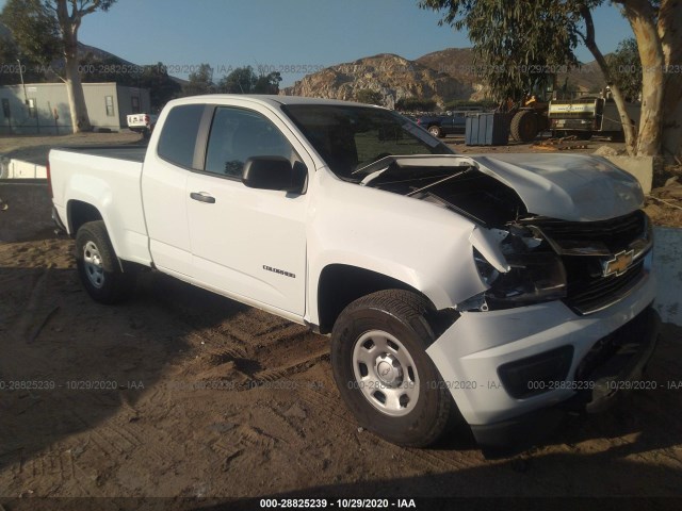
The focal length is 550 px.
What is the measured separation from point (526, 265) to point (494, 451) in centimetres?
92

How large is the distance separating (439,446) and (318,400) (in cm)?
90

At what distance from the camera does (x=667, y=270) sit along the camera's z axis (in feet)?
16.1

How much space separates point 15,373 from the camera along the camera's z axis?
4.06m

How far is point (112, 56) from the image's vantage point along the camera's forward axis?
69625mm

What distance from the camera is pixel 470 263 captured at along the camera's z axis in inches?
102

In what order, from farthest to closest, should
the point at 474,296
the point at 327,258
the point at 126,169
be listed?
the point at 126,169
the point at 327,258
the point at 474,296

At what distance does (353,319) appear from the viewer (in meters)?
3.07

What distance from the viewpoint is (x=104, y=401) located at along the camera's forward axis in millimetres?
3697

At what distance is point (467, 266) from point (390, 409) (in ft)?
3.23

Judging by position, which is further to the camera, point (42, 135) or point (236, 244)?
point (42, 135)

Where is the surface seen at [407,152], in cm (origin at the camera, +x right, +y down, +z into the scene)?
(52, -80, 431)

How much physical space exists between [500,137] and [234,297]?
1974 centimetres

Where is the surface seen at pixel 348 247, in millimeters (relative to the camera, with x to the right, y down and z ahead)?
(44, -44, 3062)

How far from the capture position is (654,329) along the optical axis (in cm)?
318

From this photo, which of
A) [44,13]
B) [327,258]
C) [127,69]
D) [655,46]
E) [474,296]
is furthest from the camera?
[44,13]

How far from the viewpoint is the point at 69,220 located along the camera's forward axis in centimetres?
557

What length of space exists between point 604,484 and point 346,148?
8.34 feet

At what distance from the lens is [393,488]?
2.78m

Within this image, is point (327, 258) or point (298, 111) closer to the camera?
point (327, 258)

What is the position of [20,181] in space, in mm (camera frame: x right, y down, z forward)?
(-4884, -1130, 8430)

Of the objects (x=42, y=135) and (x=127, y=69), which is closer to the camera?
(x=127, y=69)

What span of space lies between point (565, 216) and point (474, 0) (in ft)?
28.7
